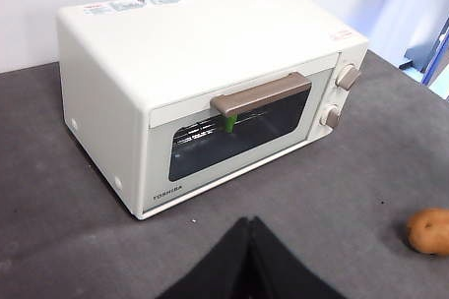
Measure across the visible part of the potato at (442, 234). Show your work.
Physical size ≈ 6.3 cm
Opposite edges: (442, 209), (442, 256)
Apparent size = 256 − 209 = 47 px
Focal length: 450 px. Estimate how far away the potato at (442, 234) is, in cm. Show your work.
Distance from the camera = focal length × physical size ÷ apparent size = 450 × 6.3 ÷ 47 = 60.3 cm
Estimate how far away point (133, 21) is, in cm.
53.8
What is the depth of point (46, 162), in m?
0.62
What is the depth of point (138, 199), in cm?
52.2
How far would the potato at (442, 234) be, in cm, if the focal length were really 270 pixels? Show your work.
Distance from the camera = focal length × physical size ÷ apparent size = 270 × 6.3 ÷ 47 = 36.2 cm
